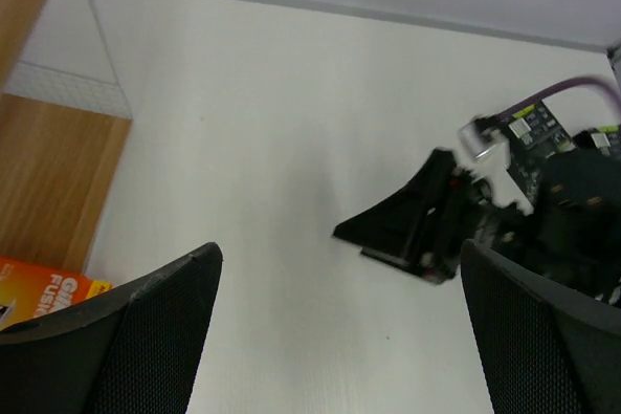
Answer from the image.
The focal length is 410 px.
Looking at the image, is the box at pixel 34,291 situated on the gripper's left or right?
For the box at pixel 34,291, it's left.

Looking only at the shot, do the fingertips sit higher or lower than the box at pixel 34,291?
In the shot, the fingertips appear higher than the box at pixel 34,291.

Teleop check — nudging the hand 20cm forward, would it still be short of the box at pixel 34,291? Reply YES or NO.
NO

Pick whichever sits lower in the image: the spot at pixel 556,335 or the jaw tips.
The spot at pixel 556,335 is lower in the image.

